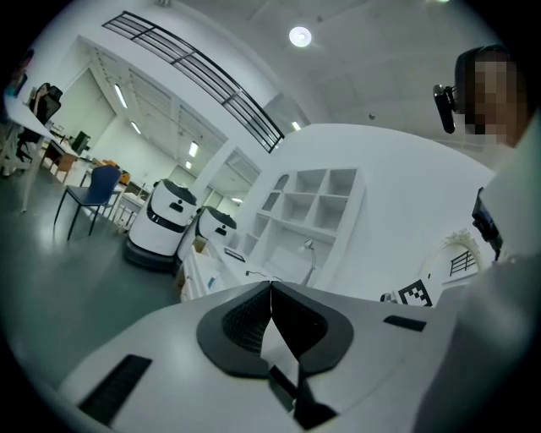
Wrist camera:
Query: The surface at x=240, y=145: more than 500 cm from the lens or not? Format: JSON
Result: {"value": false}
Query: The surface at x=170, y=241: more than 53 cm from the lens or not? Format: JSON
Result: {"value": true}
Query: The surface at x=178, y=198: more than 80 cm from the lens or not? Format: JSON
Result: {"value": true}
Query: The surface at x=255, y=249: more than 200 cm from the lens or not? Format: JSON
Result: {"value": false}
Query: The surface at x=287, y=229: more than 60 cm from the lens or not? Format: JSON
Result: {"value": true}
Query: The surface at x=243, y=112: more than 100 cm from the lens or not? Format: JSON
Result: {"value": true}
